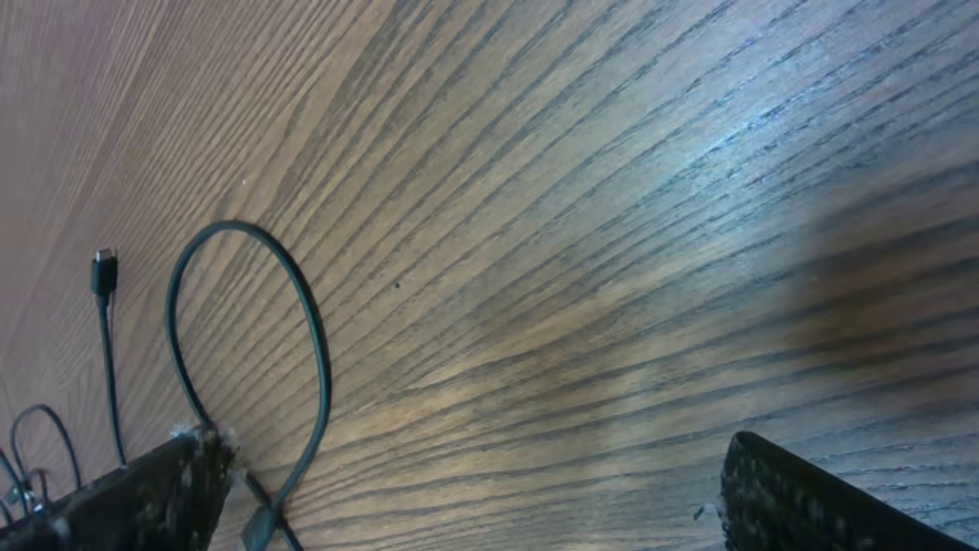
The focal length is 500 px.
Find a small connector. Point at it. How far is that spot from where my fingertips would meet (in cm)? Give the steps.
Where the fingertips would meet: at (484, 455), depth ≈ 9.5 cm
Small connector: at (103, 262), depth ≈ 30.5 cm
Forward = object depth - fingertip depth = 30.5 - 9.5 = 21.0 cm
Right of the fingertips ≈ -23.7 cm
Down from the fingertips ≈ -4.2 cm
Straight-line distance = sqrt(forward^2 + right^2 + down^2) = sqrt(21.0^2 + (-23.7)^2 + (-4.2)^2) = 31.9 cm
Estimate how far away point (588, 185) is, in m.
0.137
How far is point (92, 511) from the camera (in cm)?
6.3
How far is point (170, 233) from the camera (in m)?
0.268
